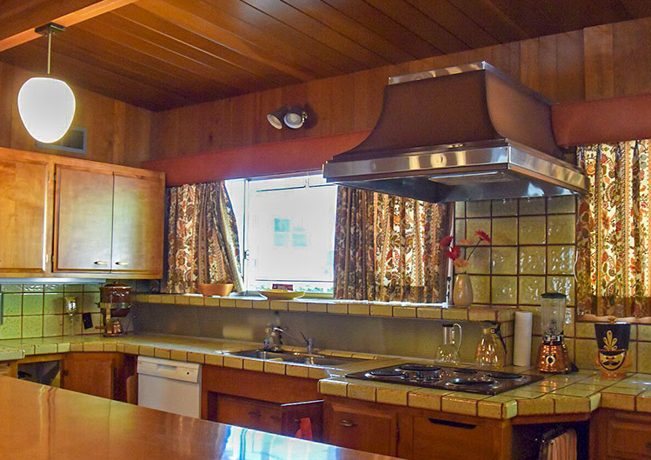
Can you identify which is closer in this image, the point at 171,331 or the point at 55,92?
the point at 55,92

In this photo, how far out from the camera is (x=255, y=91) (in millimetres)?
4652

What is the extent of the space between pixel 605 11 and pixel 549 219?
0.99 metres

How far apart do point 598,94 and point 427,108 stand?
896 millimetres

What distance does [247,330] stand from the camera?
179 inches

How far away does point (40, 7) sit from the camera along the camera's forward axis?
297cm

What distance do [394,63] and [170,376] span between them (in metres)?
2.21

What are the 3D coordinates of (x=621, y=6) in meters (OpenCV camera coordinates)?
(1.32, -0.99, 3.10)

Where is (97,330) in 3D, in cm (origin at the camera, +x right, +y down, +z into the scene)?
(-161, 71, 495)

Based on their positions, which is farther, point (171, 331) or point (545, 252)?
point (171, 331)

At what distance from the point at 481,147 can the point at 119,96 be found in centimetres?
315

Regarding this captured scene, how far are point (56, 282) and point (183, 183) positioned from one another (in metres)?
1.08

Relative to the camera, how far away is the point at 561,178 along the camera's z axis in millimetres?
2996

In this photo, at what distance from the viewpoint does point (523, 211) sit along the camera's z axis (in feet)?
11.6

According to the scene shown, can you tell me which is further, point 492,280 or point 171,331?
point 171,331

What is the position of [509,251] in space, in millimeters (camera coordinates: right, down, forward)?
(945, 111, 3552)

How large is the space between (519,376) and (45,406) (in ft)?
6.62

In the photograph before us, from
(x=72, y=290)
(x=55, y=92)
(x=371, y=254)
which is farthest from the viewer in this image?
(x=72, y=290)

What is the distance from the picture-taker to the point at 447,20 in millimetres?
3318

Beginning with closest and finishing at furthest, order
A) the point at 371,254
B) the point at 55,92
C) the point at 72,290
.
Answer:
the point at 55,92, the point at 371,254, the point at 72,290

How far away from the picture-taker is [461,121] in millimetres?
2917

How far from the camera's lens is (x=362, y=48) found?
12.3 ft

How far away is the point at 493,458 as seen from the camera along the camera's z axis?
2536 millimetres
